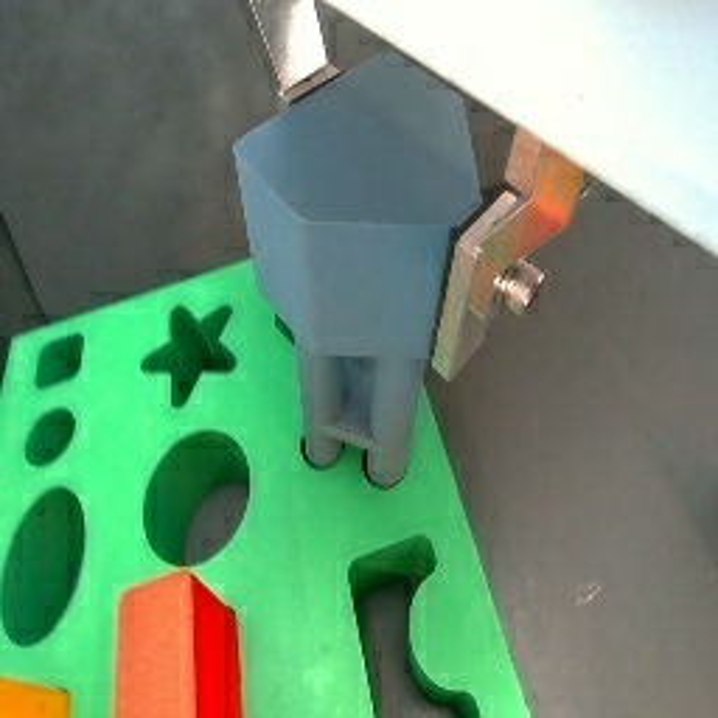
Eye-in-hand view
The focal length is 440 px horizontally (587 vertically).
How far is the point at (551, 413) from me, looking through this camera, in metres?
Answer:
Close to 0.270 m.
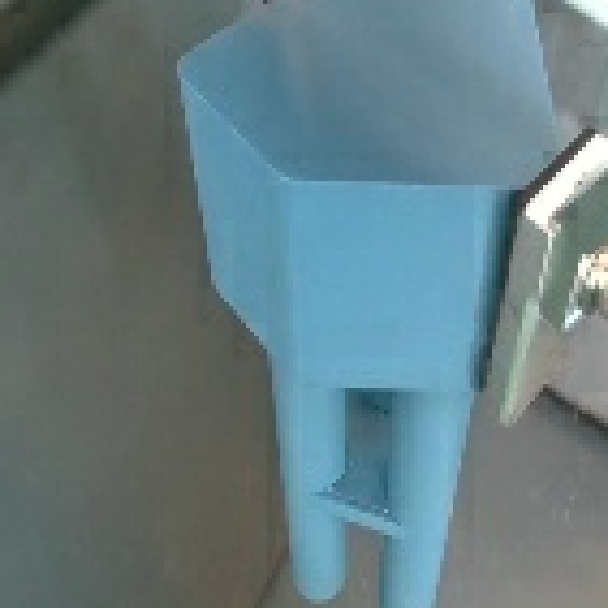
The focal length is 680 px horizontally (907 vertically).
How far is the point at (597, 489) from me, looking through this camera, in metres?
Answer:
Close to 0.390 m.
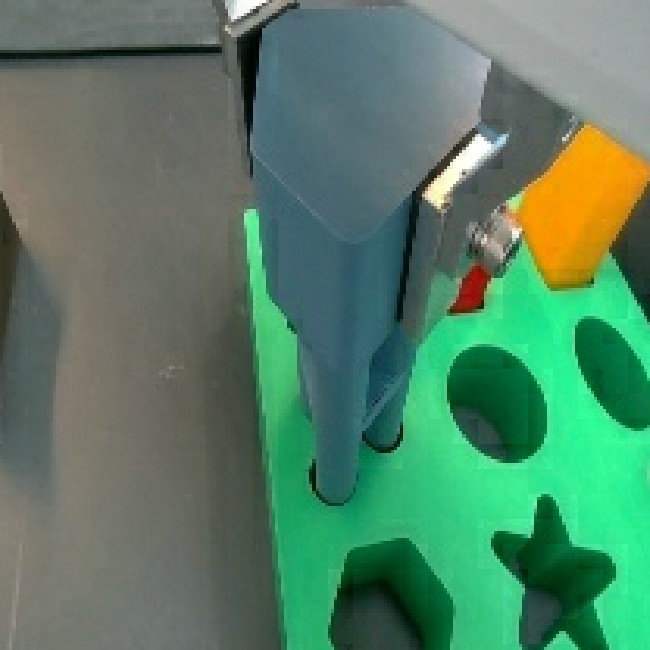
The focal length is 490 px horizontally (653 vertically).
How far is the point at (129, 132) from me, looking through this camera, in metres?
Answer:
Close to 0.394 m.
